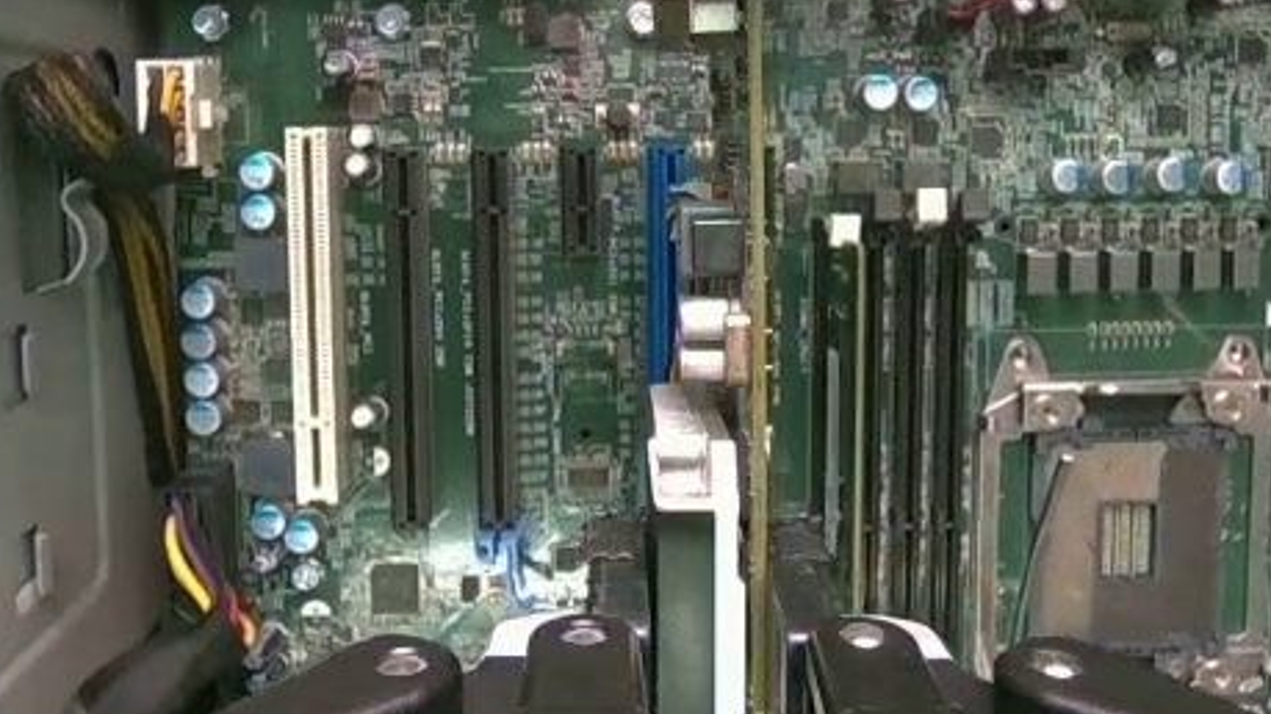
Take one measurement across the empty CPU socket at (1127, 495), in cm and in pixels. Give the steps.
Physical size: about 7.5 cm
Edge pixels: (984, 495), (1269, 495)
Size in pixels = 1269 - 984 = 285 px
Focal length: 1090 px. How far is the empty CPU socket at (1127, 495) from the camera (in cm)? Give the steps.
Depth = focal length * physical size / size in pixels = 1090 * 7.5 / 285 = 28.7 cm
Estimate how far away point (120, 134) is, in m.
0.191
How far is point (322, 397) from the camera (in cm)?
24.7
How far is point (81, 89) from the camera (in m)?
0.186
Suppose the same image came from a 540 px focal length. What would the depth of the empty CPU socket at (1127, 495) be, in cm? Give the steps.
Depth = focal length * physical size / size in pixels = 540 * 7.5 / 285 = 14.2 cm
